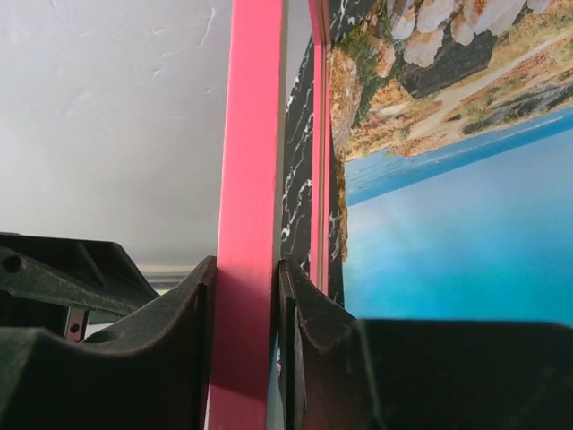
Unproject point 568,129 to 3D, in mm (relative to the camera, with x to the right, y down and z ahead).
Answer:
(162, -49, 229)

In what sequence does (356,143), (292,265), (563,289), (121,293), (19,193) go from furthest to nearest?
(19,193) > (356,143) > (563,289) > (121,293) > (292,265)

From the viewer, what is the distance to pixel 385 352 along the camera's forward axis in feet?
0.108

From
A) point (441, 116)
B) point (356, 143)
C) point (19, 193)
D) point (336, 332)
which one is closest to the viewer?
point (336, 332)

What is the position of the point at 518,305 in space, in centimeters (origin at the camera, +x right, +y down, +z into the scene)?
(14.7, 5.8, 25.0)

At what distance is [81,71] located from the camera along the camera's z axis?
1.788 ft

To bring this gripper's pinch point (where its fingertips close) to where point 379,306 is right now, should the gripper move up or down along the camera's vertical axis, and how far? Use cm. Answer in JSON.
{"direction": "down", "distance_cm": 7.0}

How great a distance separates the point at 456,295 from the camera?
0.972 feet

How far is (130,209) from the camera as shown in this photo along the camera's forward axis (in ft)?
2.415

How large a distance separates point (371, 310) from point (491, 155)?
18.9 centimetres

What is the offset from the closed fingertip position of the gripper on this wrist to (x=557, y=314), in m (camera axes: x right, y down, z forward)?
(0.171, 0.039, 0.080)

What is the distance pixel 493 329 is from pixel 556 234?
242 mm

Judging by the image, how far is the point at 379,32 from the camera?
0.401m

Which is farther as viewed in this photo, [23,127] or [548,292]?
[23,127]

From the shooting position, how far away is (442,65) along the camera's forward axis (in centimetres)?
32.1

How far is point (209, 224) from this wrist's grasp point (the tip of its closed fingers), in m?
0.683

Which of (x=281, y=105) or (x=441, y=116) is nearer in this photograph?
(x=281, y=105)

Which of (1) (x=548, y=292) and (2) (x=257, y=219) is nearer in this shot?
(2) (x=257, y=219)

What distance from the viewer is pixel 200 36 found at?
1.824 ft

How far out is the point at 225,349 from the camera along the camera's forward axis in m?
0.124

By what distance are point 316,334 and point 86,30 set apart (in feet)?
1.925

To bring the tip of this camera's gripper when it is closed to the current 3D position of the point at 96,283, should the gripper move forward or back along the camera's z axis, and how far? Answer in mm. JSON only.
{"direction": "forward", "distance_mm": 47}

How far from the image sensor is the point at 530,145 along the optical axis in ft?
0.818

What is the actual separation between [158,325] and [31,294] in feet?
0.448

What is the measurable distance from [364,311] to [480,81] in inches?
9.24

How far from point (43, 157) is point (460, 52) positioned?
24.43 inches

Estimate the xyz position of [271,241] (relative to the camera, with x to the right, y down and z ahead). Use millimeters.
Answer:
(-5, 9, 129)
